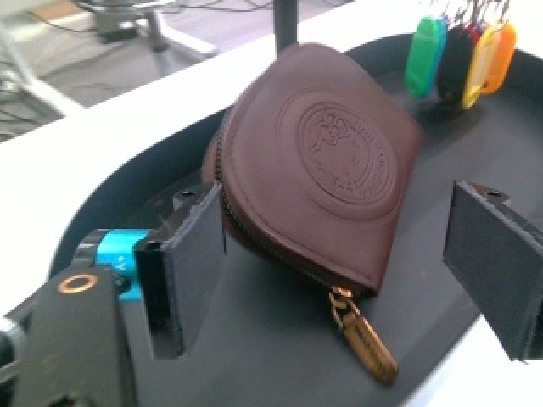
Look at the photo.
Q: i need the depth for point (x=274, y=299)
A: ~15.8 centimetres
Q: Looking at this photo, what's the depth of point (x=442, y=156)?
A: ~20.8 centimetres
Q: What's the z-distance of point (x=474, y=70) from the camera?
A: ~20.2 centimetres
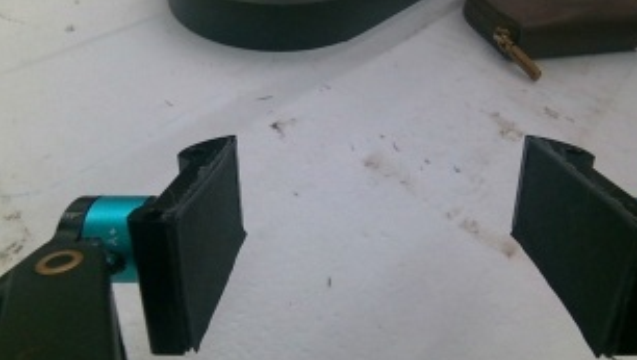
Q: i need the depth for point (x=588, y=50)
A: ~26.8 centimetres
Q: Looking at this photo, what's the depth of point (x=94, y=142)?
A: ~21.4 centimetres
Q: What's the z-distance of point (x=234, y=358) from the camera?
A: ~15.0 centimetres
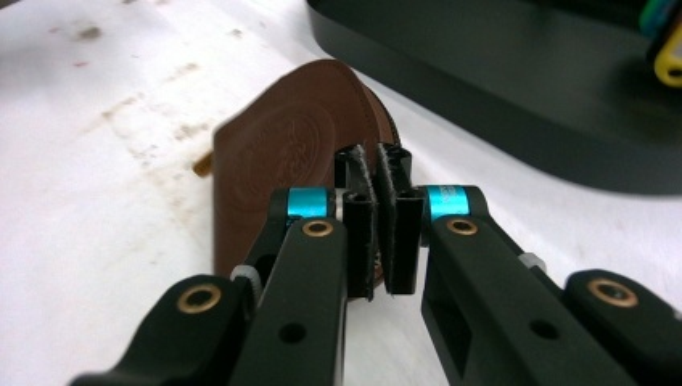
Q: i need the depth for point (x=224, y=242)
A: ~15.3 centimetres
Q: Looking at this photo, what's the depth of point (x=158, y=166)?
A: ~20.5 centimetres
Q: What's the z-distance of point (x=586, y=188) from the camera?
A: ~15.7 centimetres
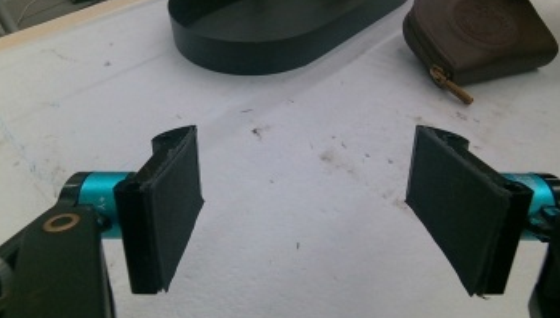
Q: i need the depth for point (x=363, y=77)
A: ~27.9 centimetres
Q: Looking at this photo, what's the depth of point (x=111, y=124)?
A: ~24.1 centimetres
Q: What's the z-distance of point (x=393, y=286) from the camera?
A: ~16.6 centimetres
